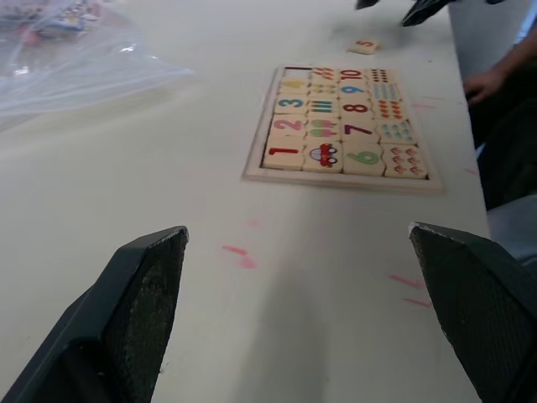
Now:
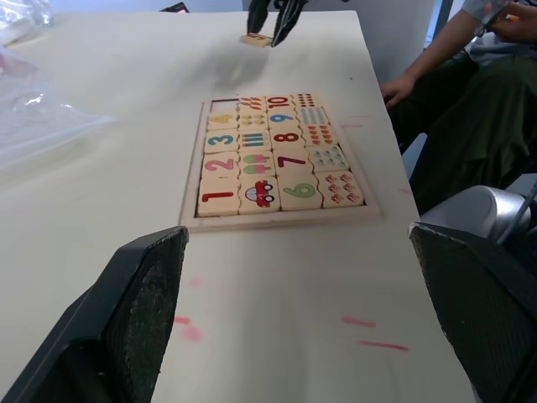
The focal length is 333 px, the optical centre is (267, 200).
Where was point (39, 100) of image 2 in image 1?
[131, 49]
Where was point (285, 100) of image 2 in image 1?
[358, 73]
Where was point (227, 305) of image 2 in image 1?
[282, 245]
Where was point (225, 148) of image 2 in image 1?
[294, 110]
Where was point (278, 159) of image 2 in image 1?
[345, 127]
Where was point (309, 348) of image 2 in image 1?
[354, 294]
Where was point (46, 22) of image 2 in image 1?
out of view
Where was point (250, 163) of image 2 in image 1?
[317, 127]
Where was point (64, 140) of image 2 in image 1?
[149, 86]
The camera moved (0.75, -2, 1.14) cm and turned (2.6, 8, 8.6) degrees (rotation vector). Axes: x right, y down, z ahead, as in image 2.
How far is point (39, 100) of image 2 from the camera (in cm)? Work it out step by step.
Same point in image 1: (131, 49)
Lens distortion: small
Without the rotation = (131, 49) rotated by (-2.6, -8, -8.6) degrees = (55, 83)
Disparity in y = 83 - 100 = -17 px
Pixels from centre = 83 - 200 = -117 px
Depth = (focal length * move down - pixels from centre * move ahead) / disparity = (333 * (-2) - (-117) * 1.14) / (-17) = (-666 - (-133.38)) / (-17) = -532.62 / (-17) = 31.3 cm
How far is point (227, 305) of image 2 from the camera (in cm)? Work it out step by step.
Same point in image 1: (282, 245)
Lens distortion: small
Without the rotation = (282, 245) rotated by (-2.6, -8, -8.6) degrees = (243, 261)
Disparity in y = 261 - 305 = -44 px
Pixels from centre = 261 - 200 = 61 px
Depth = (focal length * move down - pixels from centre * move ahead) / disparity = (333 * (-2) - 61 * 1.14) / (-44) = (-666 - 69.54) / (-44) = -735.54 / (-44) = 16.7 cm
